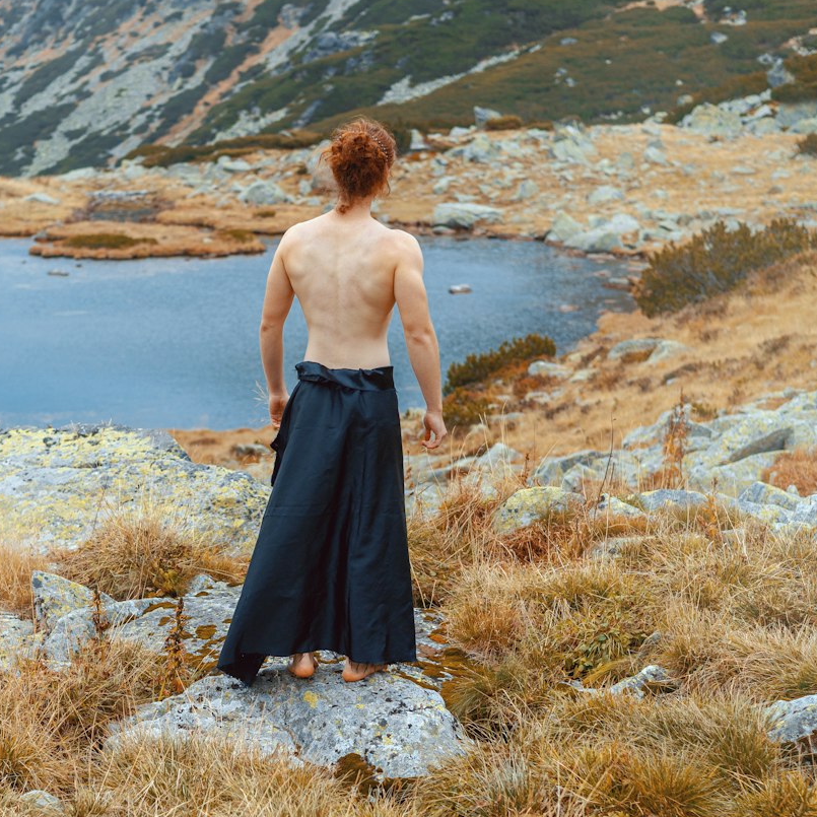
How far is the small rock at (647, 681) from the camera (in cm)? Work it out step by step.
Opposite edges: (609, 691), (670, 675)
Physical size ≈ 25.2 cm
Size in the image = √((670 − 609)² + (691 − 675)²) = 63 px
Focal length ≈ 930 px
Distance from the camera = focal length × physical size ÷ size in the image = 930 × 25.2 ÷ 63 = 372.0 cm
